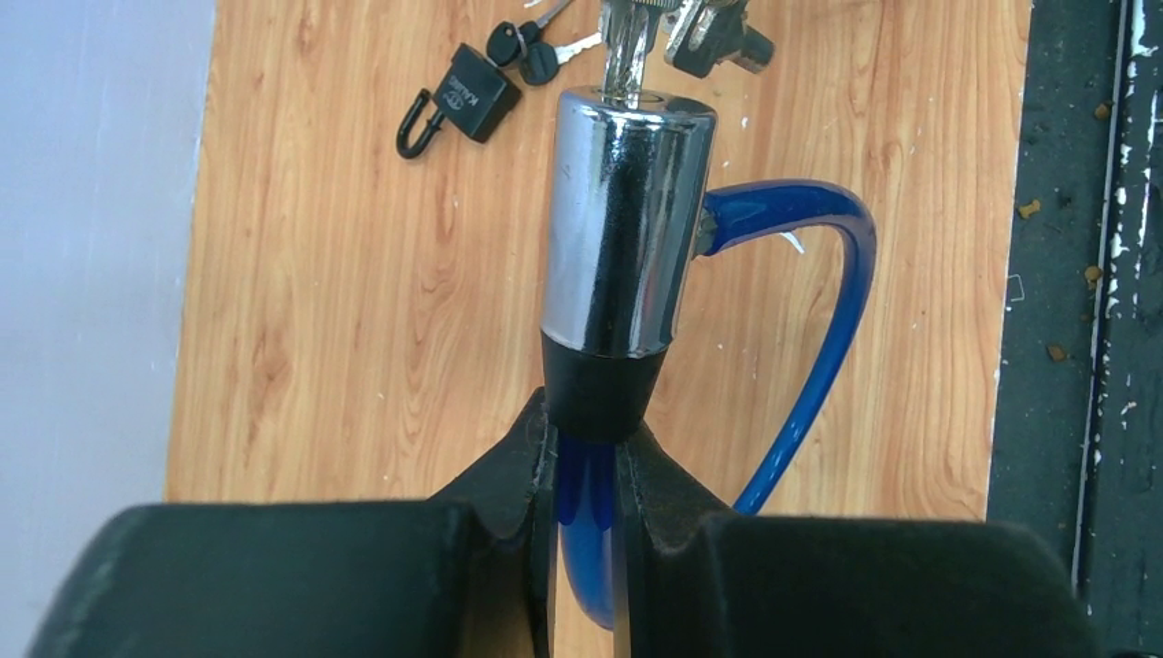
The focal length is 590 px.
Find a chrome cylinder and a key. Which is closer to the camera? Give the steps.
Chrome cylinder: pixel (631, 154), depth ≈ 8.2 cm
Key: pixel (543, 62), depth ≈ 41.0 cm
Comparison: 8.2 < 41.0
Closer: chrome cylinder
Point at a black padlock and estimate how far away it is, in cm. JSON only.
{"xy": [477, 95], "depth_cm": 41.4}
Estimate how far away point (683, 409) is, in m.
0.36
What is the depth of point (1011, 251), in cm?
30.2
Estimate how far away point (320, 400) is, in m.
0.51
